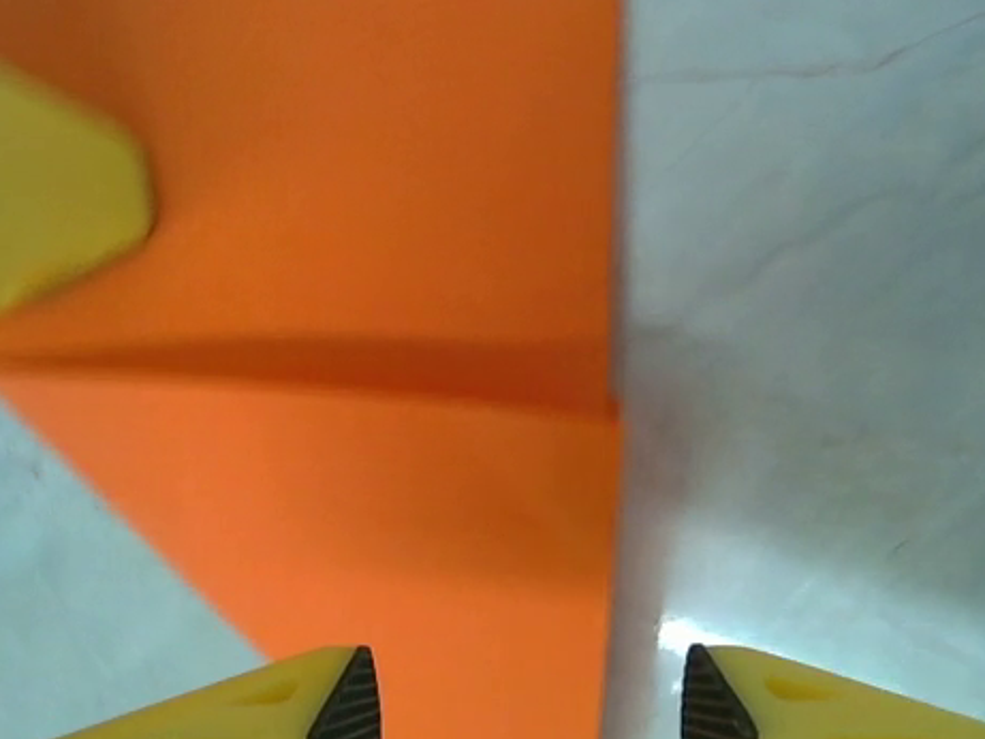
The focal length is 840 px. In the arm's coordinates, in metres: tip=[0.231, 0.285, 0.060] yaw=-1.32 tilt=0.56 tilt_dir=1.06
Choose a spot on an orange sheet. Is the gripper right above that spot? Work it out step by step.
Orange sheet: at (338, 391)
Going straight down, the gripper lands at: (656, 559)
Gap right in the image ≈ -0.042 m
Gap up in the image ≈ 0.029 m
Image right, in the arm's axes = (cos(yaw), sin(yaw)) = (cos(-1.32), sin(-1.32)) = (0.248, -0.969)
Image up, in the arm's axes = (-sin(yaw), cos(yaw)) = (0.969, 0.248)
Move = gap right * image right + gap up * image up = -0.042 * (0.248, -0.969) + 0.029 * (0.969, 0.248) = (0.018, 0.048) m
New position = tip + move = (0.231, 0.285) + (0.018, 0.048) = (0.249, 0.333) m
Length of the move = sqrt(0.018^2 + 0.048^2) = 0.051 m
Lined up (within 0.02 m)? 0.051 >= 0.02, so no
